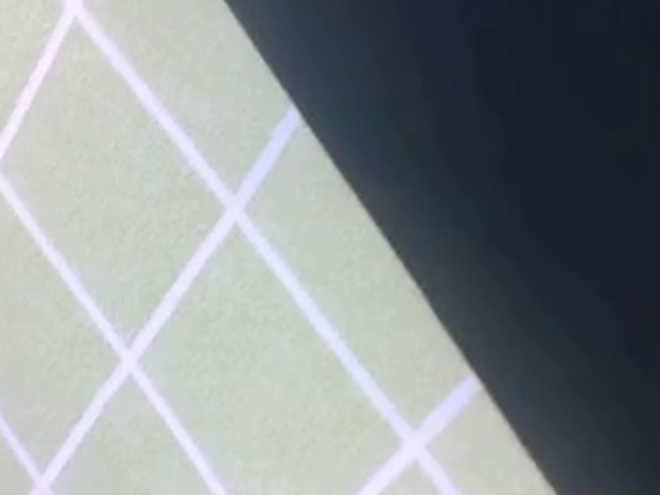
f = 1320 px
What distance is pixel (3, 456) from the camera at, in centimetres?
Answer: About 26.4 centimetres from the camera.
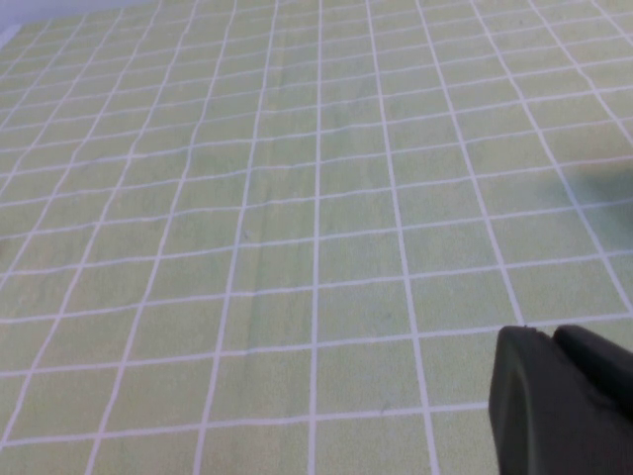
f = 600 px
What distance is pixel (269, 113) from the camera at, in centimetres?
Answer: About 47.1 centimetres from the camera.
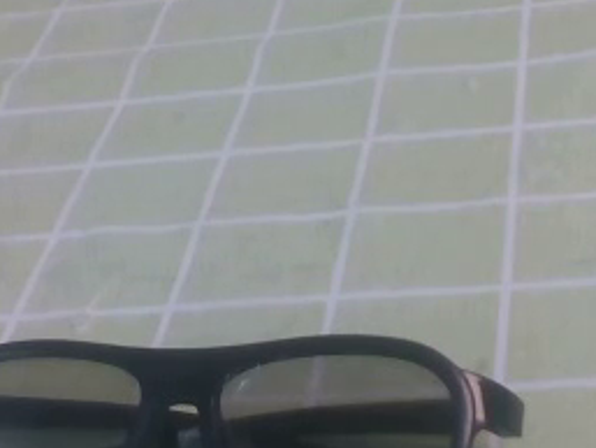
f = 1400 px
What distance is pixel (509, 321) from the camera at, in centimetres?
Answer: About 37.0 centimetres from the camera.
